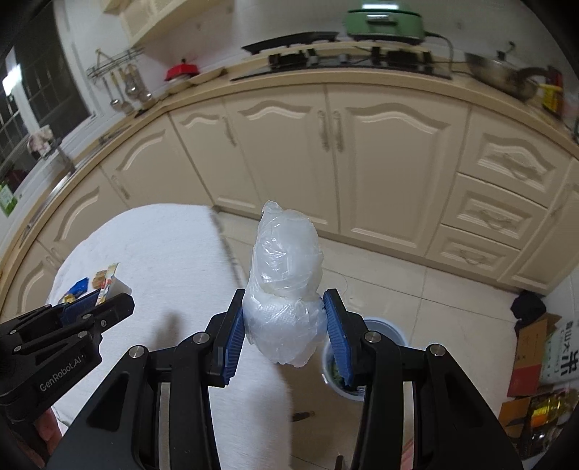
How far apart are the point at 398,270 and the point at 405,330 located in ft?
0.903

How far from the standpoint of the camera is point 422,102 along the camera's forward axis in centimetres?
39.5

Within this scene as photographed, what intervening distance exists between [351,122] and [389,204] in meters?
0.317

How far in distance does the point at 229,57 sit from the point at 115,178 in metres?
0.979

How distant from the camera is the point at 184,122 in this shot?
0.864 metres

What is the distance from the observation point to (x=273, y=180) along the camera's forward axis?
3.006 feet

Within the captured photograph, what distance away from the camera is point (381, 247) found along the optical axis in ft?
3.036

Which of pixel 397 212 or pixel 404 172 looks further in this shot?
pixel 397 212

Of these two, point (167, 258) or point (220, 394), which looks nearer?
point (220, 394)

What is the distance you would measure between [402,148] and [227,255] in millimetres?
566

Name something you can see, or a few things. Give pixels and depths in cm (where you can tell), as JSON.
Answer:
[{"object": "white bin", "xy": [384, 325], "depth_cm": 56.1}, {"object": "bundled clear plastic bag", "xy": [285, 289]}]

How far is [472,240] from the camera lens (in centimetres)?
59.9

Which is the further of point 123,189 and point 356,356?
point 123,189

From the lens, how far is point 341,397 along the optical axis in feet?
2.058

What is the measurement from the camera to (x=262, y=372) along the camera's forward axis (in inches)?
5.72

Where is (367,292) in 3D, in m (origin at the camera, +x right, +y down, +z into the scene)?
(0.348, 0.231, 0.868)

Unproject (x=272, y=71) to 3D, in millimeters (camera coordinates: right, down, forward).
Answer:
(-38, -554, 596)

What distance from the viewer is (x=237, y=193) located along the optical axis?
1.127 metres
